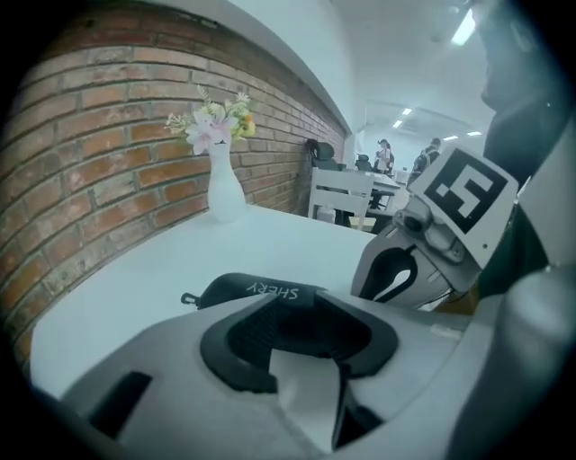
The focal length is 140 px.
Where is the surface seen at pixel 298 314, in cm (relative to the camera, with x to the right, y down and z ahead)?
(0.5, 7.1, 9.9)

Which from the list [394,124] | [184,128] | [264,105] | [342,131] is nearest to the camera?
[184,128]

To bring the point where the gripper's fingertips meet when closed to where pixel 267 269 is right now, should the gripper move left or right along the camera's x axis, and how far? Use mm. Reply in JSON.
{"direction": "left", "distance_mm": 49}

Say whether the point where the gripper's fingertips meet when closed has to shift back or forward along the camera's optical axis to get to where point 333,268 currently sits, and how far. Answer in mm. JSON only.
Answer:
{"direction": "forward", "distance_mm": 117}

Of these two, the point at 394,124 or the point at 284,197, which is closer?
the point at 284,197

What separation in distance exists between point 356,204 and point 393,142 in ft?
12.954

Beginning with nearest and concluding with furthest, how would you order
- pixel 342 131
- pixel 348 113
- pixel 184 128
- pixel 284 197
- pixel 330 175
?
pixel 184 128
pixel 330 175
pixel 284 197
pixel 348 113
pixel 342 131

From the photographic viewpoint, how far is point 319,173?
80.4cm

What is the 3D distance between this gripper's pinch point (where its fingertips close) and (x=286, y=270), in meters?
0.114

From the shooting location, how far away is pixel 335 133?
1572 millimetres

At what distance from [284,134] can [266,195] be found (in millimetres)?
384

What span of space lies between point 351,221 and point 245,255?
0.892 meters

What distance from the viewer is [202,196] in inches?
15.69

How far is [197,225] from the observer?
34.4cm

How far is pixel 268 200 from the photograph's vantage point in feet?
2.403

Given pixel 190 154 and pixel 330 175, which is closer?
pixel 190 154

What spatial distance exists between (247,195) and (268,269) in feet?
1.477

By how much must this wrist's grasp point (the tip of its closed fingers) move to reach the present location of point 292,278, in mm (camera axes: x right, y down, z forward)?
(-8, 28, 96)

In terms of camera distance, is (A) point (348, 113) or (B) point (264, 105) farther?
(A) point (348, 113)

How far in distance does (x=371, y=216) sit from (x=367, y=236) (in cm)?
54.7

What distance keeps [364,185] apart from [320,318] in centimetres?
79.2

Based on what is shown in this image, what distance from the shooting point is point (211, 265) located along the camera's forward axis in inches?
8.59

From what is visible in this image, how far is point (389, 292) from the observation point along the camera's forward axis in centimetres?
11.3

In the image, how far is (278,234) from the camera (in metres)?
0.313

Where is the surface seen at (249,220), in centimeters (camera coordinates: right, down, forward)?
(-11.9, -1.9, 37.3)

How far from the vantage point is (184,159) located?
0.312 m

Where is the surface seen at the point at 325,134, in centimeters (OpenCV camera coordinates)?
(35.7, -99.9, 126.2)
